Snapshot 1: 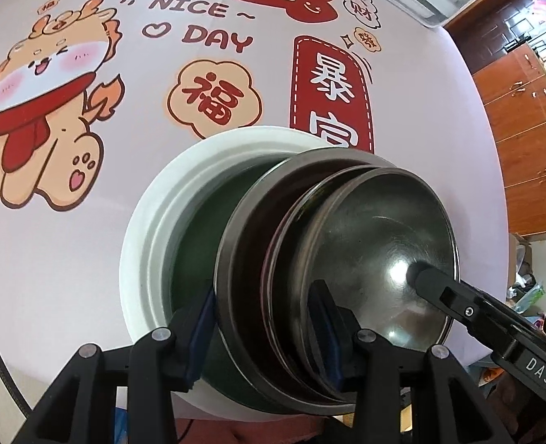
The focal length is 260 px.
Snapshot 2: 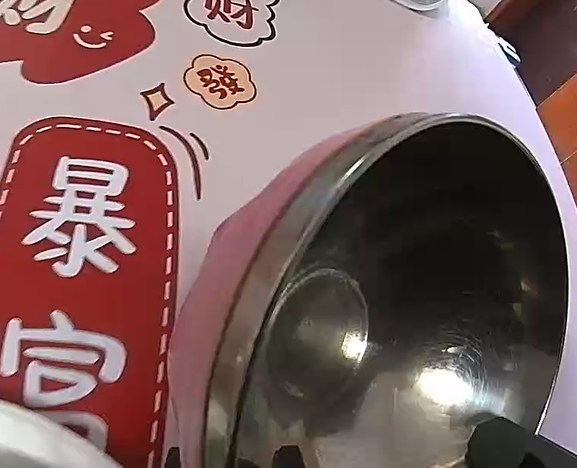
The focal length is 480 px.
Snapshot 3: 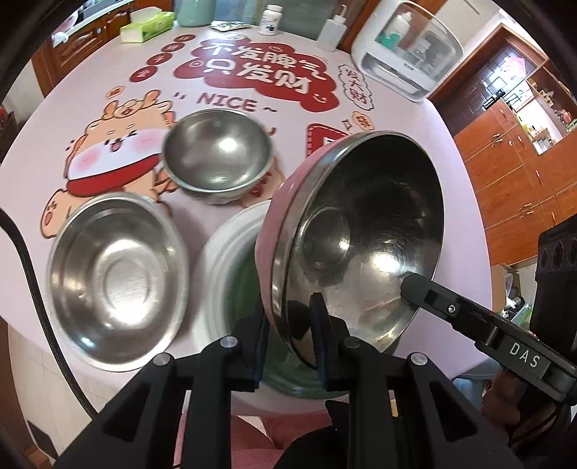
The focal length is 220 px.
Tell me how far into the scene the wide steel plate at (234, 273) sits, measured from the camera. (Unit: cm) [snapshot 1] 11.1
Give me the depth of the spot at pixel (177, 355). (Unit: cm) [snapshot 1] 7.0
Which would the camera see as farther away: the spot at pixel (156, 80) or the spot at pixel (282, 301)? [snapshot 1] spot at pixel (156, 80)
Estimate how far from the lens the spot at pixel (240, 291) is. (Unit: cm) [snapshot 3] 18.7
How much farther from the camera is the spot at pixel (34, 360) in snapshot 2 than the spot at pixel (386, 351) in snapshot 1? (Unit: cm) 10.8
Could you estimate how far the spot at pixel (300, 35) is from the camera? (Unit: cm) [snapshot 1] 24.4
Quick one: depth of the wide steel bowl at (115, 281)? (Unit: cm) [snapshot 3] 17.5
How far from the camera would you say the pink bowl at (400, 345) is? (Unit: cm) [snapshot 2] 14.7
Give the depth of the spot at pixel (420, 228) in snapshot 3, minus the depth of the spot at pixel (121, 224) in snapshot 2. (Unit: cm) -9.6
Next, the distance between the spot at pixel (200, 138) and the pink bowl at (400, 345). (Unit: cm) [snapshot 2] 18.2
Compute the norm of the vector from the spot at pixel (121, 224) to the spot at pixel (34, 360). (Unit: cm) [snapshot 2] 8.0
